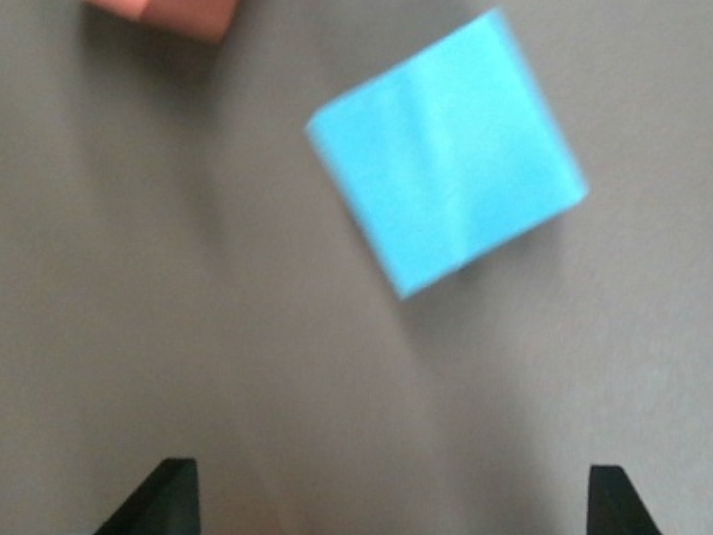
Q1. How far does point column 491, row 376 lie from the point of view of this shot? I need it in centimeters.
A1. 25.6

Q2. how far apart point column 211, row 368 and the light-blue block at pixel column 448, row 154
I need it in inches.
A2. 5.7

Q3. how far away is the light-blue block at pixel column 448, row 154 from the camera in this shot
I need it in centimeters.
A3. 18.6

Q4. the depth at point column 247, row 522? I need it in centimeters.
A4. 28.9

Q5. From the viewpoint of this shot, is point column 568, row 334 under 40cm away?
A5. Yep

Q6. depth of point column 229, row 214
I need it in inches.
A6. 10.4

